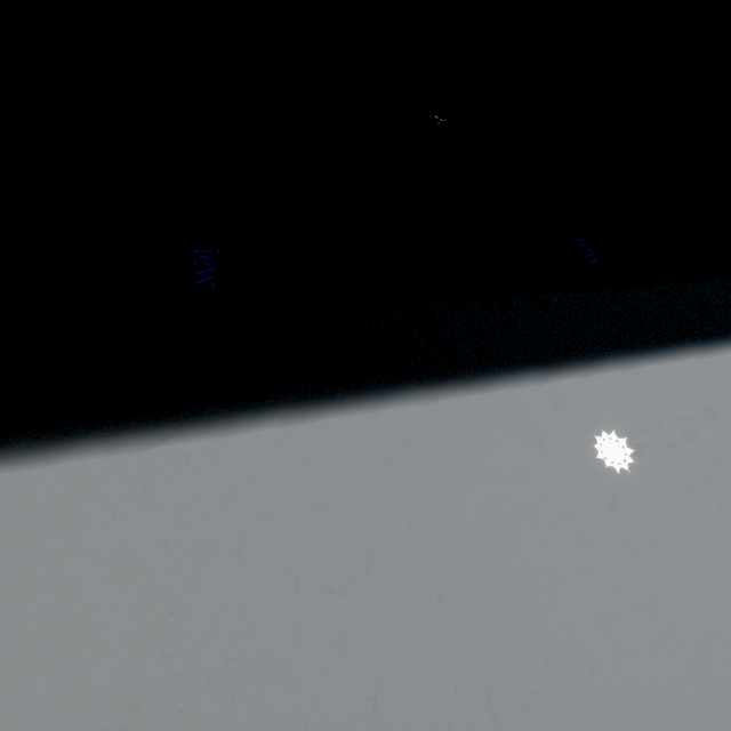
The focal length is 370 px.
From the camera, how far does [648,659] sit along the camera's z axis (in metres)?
1.39

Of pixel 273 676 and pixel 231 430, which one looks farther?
pixel 231 430

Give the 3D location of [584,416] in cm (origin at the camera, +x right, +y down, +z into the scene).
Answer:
(114, 27, 191)

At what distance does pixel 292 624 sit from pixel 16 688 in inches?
30.6

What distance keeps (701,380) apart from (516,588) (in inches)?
71.3

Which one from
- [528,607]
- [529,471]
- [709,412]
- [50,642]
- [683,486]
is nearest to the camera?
[50,642]

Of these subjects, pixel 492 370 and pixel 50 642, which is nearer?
pixel 50 642

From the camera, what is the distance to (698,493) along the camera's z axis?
1.82 metres

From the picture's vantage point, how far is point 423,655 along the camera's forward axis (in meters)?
1.27

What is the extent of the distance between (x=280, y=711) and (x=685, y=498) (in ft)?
6.47

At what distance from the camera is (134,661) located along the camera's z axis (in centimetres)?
112

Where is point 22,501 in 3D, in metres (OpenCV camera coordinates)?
(-1.18, 0.47, 1.26)

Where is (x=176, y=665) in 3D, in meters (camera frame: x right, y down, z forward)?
(-0.58, 0.92, 1.12)

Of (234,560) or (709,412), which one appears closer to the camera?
(234,560)

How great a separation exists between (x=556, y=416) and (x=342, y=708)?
1522 mm

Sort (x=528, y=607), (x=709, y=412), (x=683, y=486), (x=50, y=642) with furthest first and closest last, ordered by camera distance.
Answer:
(x=709, y=412) > (x=683, y=486) > (x=528, y=607) > (x=50, y=642)

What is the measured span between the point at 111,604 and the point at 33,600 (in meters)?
0.22

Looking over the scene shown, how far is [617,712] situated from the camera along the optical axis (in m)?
1.30

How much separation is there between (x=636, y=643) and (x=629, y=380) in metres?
1.30

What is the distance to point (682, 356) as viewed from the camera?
2.29 metres

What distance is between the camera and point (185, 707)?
108cm

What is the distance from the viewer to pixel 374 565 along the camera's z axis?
1.37 metres

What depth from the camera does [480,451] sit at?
1.69 meters
